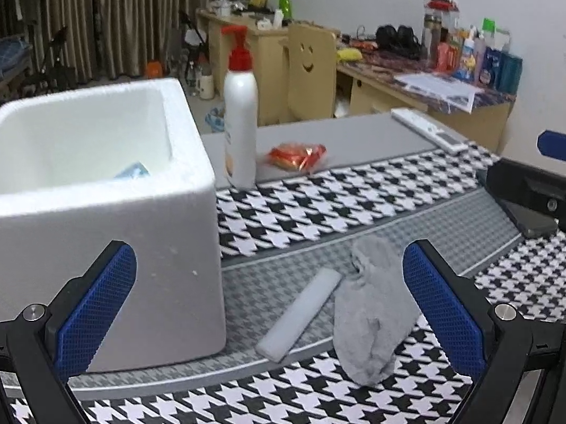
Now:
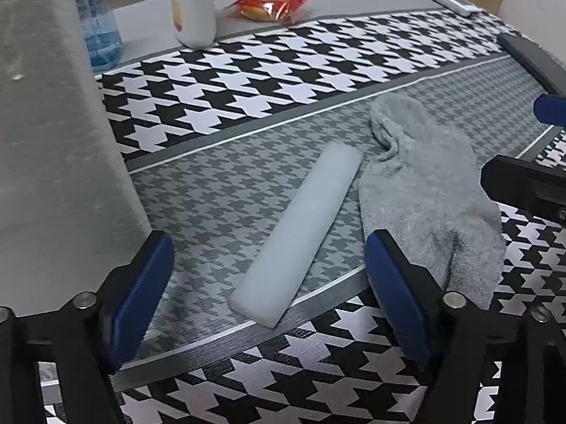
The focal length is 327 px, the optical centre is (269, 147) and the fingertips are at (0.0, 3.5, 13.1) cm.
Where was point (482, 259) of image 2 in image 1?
[391, 333]
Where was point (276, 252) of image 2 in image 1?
[283, 325]
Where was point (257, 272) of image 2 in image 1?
[272, 334]
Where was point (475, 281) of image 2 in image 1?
[384, 344]
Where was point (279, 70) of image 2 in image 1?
[297, 213]
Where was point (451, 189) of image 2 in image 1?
[392, 297]
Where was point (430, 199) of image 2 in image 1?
[378, 302]
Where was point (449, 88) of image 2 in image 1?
[418, 226]
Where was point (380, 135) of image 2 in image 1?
[355, 263]
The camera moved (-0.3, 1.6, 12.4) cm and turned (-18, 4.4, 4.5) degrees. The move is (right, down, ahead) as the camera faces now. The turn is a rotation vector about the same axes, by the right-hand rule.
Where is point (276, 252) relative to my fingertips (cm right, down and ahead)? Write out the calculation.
Match in image 1: (283, 325)
Lens distortion: too large to triangulate
Depth by eye ~ 12.8 cm
Right of the camera ~ 0.3 cm
Down from the camera ~ 4.3 cm
From the fingertips = (right, down, depth) - fingertips = (0.3, 4.3, 12.8) - (0.0, 3.5, 13.1) = (0.3, 0.8, -0.3) cm
Between the fingers? yes
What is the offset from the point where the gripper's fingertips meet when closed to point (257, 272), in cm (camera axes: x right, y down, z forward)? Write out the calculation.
Match in image 1: (272, 334)
Lens distortion: too large to triangulate
Depth by eye ~ 12.2 cm
Right of the camera ~ -0.4 cm
Down from the camera ~ 4.9 cm
From the fingertips = (right, down, depth) - fingertips = (-0.4, 4.9, 12.2) - (0.0, 3.5, 13.1) = (-0.4, 1.4, -0.9) cm
Between the fingers? maybe
